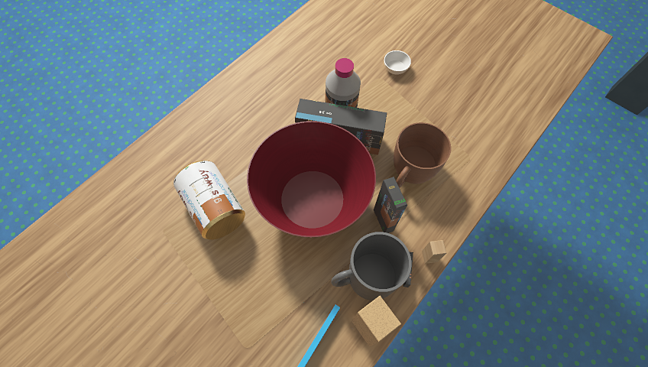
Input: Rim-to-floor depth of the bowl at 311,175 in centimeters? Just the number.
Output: 9.0
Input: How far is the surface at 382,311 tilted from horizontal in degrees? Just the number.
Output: 0
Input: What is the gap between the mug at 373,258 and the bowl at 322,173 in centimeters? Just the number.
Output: 2.4
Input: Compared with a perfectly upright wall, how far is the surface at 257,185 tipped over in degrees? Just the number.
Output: 24
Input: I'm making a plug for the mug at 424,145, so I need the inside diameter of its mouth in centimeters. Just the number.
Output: 8.4
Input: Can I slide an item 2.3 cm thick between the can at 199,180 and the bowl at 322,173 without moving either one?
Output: Yes.
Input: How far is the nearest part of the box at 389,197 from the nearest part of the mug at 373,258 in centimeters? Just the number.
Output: 3.0
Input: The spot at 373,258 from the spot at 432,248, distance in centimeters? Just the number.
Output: 9.6
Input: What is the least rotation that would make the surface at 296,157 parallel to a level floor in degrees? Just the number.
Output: 64
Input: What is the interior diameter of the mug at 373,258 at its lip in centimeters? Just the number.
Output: 7.6
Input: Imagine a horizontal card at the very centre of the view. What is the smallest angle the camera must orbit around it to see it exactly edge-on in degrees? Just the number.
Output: 65
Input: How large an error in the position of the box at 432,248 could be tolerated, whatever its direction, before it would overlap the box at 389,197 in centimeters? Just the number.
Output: 5.4
